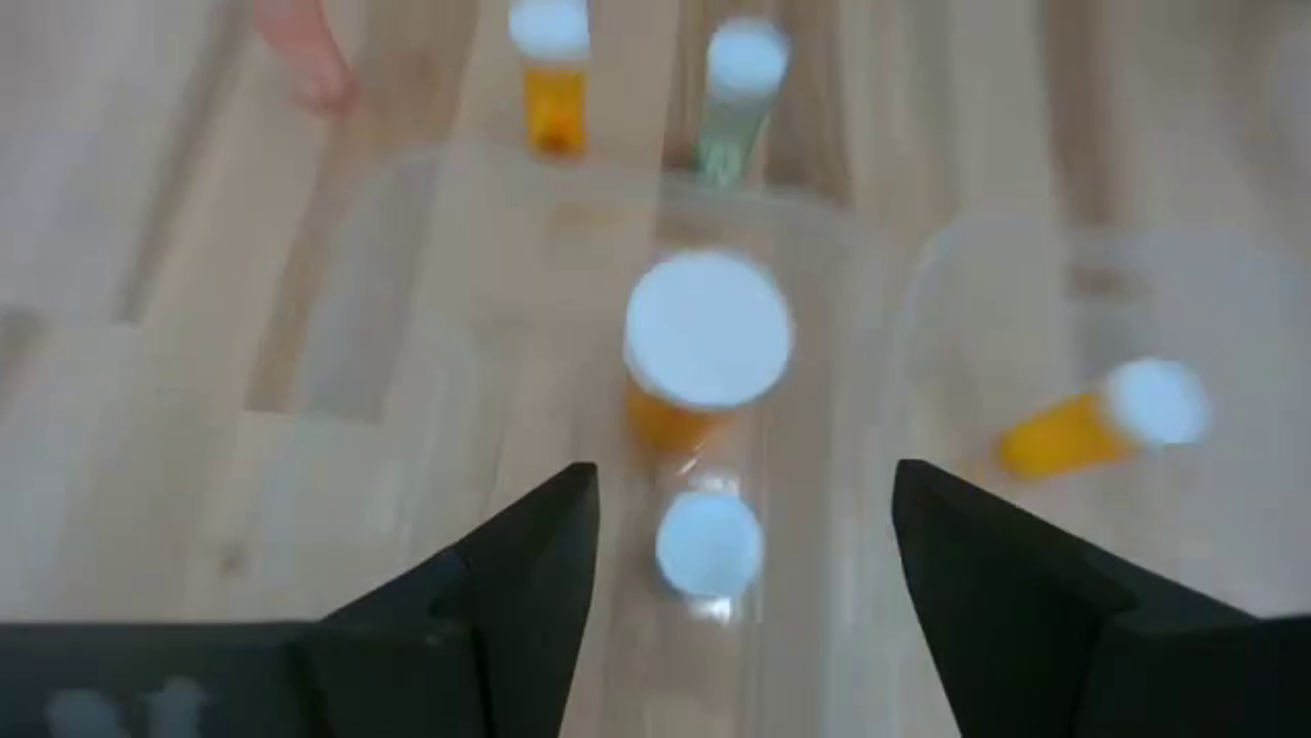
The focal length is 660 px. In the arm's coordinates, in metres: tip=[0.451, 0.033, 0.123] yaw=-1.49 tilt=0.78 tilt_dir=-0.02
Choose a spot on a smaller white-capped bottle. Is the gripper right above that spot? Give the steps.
Smaller white-capped bottle: pixel (709, 544)
Spot straight below the gripper: (679, 540)
Offset right in the image ≈ 0.007 m
Offset up in the image ≈ -0.001 m
Image right, in the arm's axes = (cos(yaw), sin(yaw)) = (cos(-1.49), sin(-1.49)) = (0.081, -0.997)
Image up, in the arm's axes = (-sin(yaw), cos(yaw)) = (0.997, 0.081)
Move = offset right × image right + offset up × image up = 0.007 × (0.081, -0.997) + (-0.001) × (0.997, 0.081) = (0.000, -0.007) m
New position = tip + move = (0.451, 0.033) + (0.000, -0.007) = (0.451, 0.026) m
Length of the move = √(0.000² + (-0.007)²) = 0.007 m
Lined up (within 0.02 m)? 0.007 < 0.02, so yes
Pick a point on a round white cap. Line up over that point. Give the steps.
Round white cap: pixel (705, 351)
Spot straight below the gripper: (679, 540)
Offset right in the image ≈ 0.006 m
Offset up in the image ≈ 0.047 m
Image right, in the arm's axes = (cos(yaw), sin(yaw)) = (cos(-1.49), sin(-1.49)) = (0.081, -0.997)
Image up, in the arm's axes = (-sin(yaw), cos(yaw)) = (0.997, 0.081)
Move = offset right × image right + offset up × image up = 0.006 × (0.081, -0.997) + 0.047 × (0.997, 0.081) = (0.047, -0.002) m
New position = tip + move = (0.451, 0.033) + (0.047, -0.002) = (0.498, 0.031) m
Length of the move = √(0.047² + (-0.002)²) = 0.047 m
Lined up before moving (within 0.02 m)? 0.047 ≥ 0.02, so no
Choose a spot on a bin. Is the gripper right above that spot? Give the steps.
Bin: pixel (861, 267)
Spot straight below the gripper: (679, 540)
Offset right in the image ≈ 0.082 m
Offset up in the image ≈ 0.120 m
Image right, in the arm's axes = (cos(yaw), sin(yaw)) = (cos(-1.49), sin(-1.49)) = (0.081, -0.997)
Image up, in the arm's axes = (-sin(yaw), cos(yaw)) = (0.997, 0.081)
Move = offset right × image right + offset up × image up = 0.082 × (0.081, -0.997) + 0.120 × (0.997, 0.081) = (0.126, -0.072) m
New position = tip + move = (0.451, 0.033) + (0.126, -0.072) = (0.577, -0.039) m
Length of the move = √(0.126² + (-0.072)²) = 0.145 m
Lined up (within 0.02 m)? 0.145 ≥ 0.02, so no
